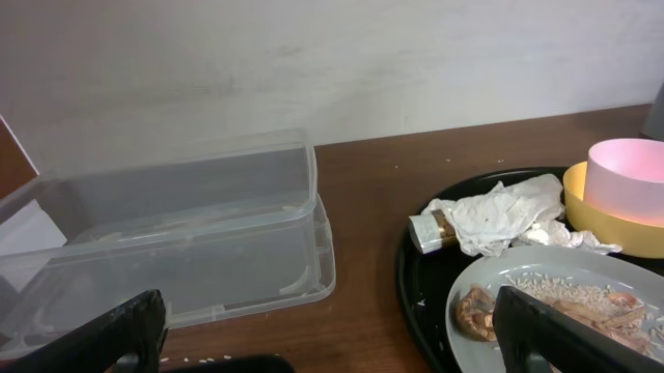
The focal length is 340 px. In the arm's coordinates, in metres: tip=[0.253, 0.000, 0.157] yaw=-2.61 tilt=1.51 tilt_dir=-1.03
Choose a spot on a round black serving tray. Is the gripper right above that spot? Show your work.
Round black serving tray: pixel (427, 273)
Spot straight below the gripper: below the picture
Error right in the picture ≈ 0.072 m
Error up in the picture ≈ 0.174 m
Picture right, in the arm's axes = (cos(yaw), sin(yaw)) = (cos(-2.61), sin(-2.61)) = (-0.862, -0.507)
Picture up, in the arm's axes = (-sin(yaw), cos(yaw)) = (0.507, -0.862)
Move = error right · picture right + error up · picture up = 0.072 · (-0.862, -0.507) + 0.174 · (0.507, -0.862) = (0.026, -0.186) m
Target = tip + move = (0.253, 0.000) + (0.026, -0.186) = (0.279, -0.186) m
Length of the move = √(0.026² + (-0.186)²) = 0.188 m
Lined up (within 0.02 m)? 0.188 ≥ 0.02, so no
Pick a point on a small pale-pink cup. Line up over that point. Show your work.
Small pale-pink cup: pixel (624, 192)
Spot straight below the gripper: below the picture
Error right in the picture ≈ 0.236 m
Error up in the picture ≈ 0.177 m
Picture right, in the arm's axes = (cos(yaw), sin(yaw)) = (cos(-2.61), sin(-2.61)) = (-0.862, -0.507)
Picture up, in the arm's axes = (-sin(yaw), cos(yaw)) = (0.507, -0.862)
Move = error right · picture right + error up · picture up = 0.236 · (-0.862, -0.507) + 0.177 · (0.507, -0.862) = (-0.114, -0.272) m
Target = tip + move = (0.253, 0.000) + (-0.114, -0.272) = (0.139, -0.272) m
Length of the move = √((-0.114)² + (-0.272)²) = 0.295 m
Lined up to begin with (within 0.02 m)? 0.295 ≥ 0.02, so no
